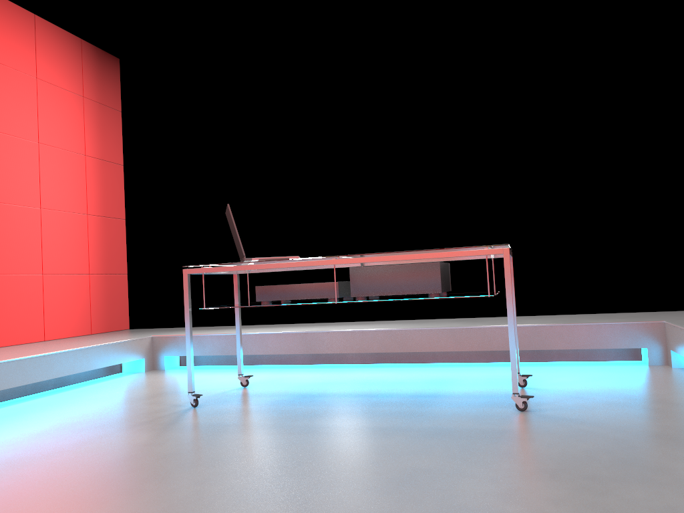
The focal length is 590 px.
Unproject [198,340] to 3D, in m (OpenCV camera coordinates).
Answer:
(-1.03, 0.60, 4.26)

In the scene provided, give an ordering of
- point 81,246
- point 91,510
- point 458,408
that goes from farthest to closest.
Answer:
point 81,246, point 458,408, point 91,510

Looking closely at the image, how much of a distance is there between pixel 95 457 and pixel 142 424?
0.49m

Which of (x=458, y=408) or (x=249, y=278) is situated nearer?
(x=458, y=408)

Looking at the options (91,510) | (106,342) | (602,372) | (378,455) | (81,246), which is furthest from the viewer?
(81,246)

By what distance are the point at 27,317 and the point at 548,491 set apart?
394 centimetres

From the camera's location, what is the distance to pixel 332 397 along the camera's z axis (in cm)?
294

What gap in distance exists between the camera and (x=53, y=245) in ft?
15.0

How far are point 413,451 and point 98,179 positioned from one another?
4.14 meters

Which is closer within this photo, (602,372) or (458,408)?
(458,408)

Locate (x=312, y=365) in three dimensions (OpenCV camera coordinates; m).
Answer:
(-0.20, 0.76, 4.14)

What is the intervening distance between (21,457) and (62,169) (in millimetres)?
3139

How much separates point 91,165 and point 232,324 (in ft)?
5.93

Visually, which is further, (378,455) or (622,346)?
(622,346)

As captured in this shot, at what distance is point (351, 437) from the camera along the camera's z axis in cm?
217

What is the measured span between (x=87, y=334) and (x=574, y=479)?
13.9 feet

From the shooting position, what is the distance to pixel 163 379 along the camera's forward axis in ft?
12.8

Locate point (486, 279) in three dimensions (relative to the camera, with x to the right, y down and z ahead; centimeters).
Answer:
(109, 17, 445)

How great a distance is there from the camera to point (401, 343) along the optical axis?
3.82m

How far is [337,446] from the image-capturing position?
2.05 m

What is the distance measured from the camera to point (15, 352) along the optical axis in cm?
362

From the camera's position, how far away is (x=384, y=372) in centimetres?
367

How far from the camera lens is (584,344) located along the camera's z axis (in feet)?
11.5
